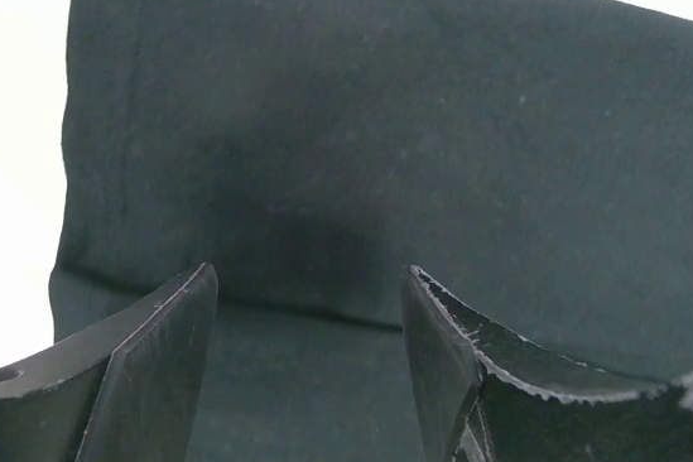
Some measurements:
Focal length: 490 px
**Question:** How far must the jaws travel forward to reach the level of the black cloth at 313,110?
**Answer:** ~4.8 cm

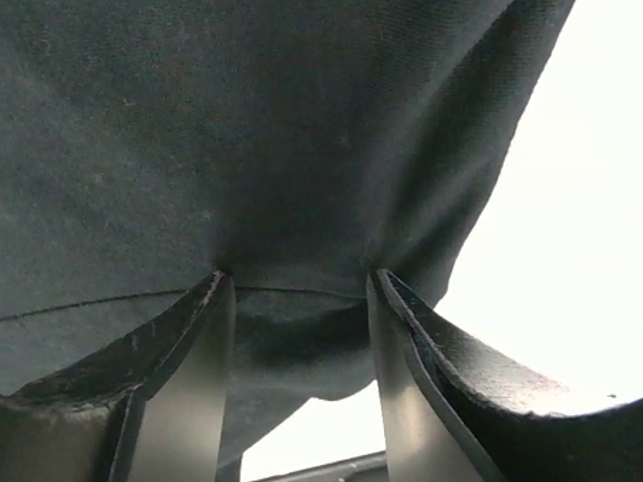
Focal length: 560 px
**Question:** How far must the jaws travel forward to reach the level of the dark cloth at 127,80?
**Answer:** ~0.6 cm

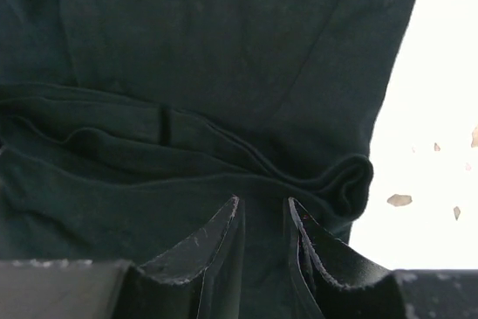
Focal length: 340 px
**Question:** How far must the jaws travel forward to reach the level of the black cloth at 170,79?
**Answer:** ~7.9 cm

